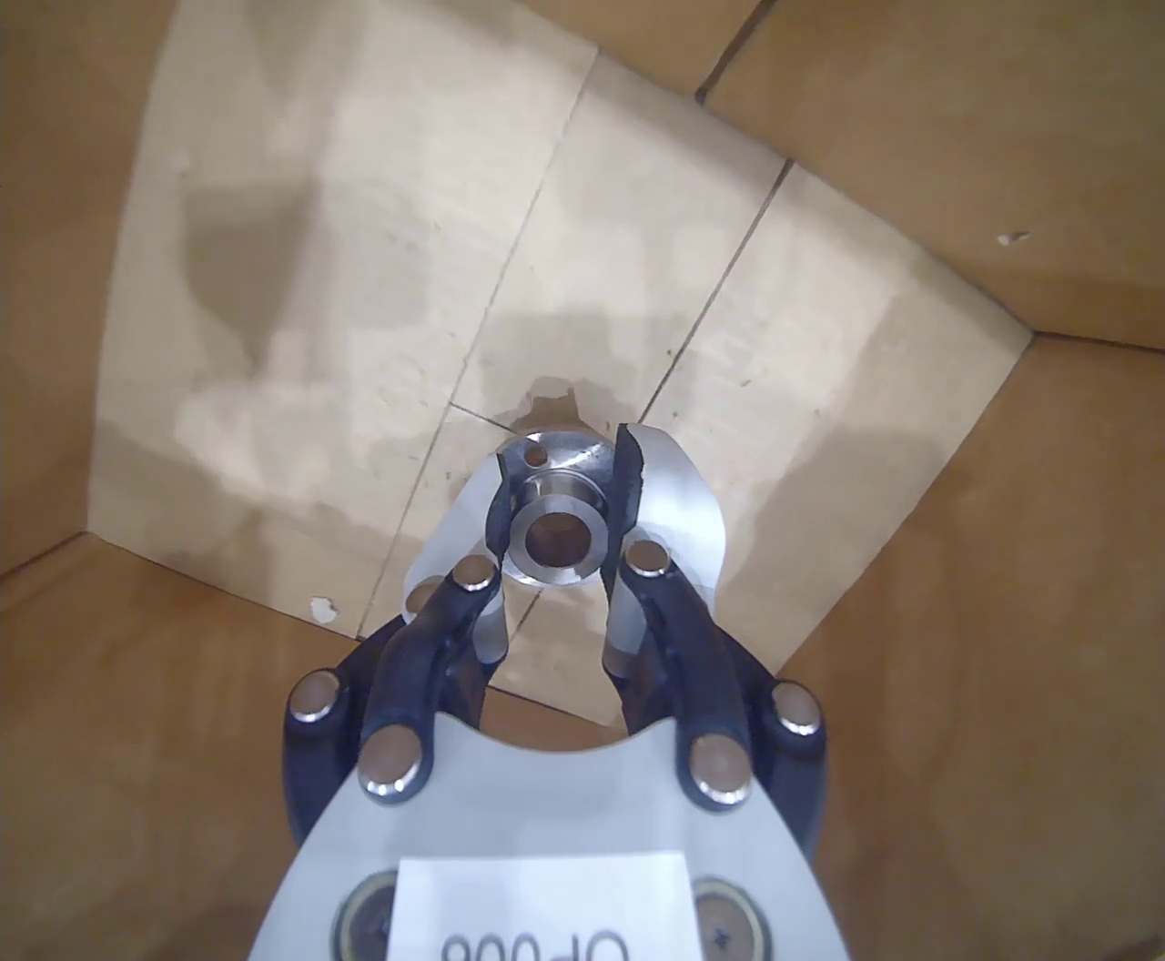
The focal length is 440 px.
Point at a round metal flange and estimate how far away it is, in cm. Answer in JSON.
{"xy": [557, 537], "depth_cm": 11.7}
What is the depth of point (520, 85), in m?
0.115
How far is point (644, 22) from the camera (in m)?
0.094
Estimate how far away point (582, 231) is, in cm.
12.8
